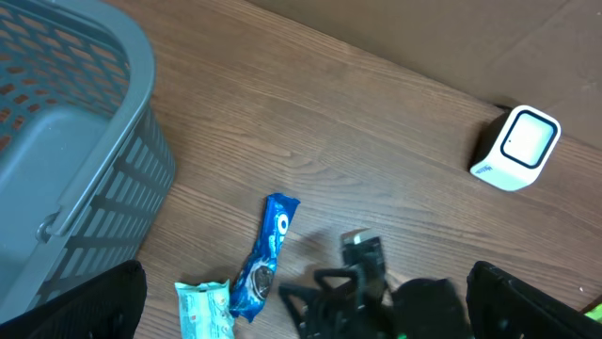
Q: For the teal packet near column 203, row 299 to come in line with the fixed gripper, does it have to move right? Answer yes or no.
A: Yes
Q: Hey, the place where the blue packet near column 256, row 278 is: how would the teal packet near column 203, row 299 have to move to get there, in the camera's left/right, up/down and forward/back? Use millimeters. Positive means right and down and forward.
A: 68, -22, 21
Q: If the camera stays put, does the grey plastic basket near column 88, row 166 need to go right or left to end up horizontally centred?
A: right
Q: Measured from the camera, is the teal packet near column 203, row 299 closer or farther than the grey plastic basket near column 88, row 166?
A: farther
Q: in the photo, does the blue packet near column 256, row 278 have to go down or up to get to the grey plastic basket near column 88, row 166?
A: up
